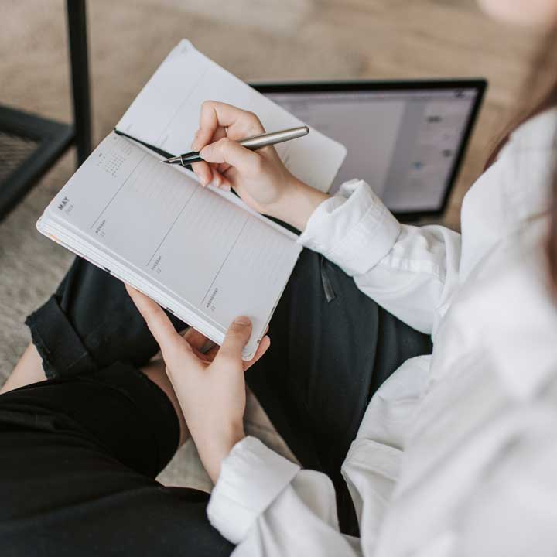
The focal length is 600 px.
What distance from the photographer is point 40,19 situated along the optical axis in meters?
1.40

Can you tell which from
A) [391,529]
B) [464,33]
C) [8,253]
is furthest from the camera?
[464,33]

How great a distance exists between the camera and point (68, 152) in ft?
3.79

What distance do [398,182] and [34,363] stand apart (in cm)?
74

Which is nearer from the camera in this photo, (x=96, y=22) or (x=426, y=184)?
(x=426, y=184)

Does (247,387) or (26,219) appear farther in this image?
(26,219)

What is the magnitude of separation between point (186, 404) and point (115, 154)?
10.5 inches

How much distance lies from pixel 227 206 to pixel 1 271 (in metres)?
0.57

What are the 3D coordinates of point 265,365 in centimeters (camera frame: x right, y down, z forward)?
(-1, 10, 70)

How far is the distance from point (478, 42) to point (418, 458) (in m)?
1.55

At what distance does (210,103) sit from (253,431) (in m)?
0.53

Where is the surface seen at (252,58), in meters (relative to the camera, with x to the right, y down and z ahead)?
(-0.06, -0.54, 1.47)

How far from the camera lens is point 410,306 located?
2.12ft

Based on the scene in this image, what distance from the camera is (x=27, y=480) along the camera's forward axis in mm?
465

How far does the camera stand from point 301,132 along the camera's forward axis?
621mm

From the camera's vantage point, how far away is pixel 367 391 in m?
0.62

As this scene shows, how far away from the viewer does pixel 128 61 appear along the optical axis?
4.53 ft

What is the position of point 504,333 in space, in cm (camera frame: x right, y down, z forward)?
(14, 3, 37)

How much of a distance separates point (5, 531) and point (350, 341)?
14.4 inches

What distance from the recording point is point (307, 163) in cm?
74

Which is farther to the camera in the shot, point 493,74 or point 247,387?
point 493,74

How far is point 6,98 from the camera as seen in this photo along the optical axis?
124cm

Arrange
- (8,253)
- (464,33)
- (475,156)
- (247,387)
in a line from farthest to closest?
(464,33)
(475,156)
(8,253)
(247,387)
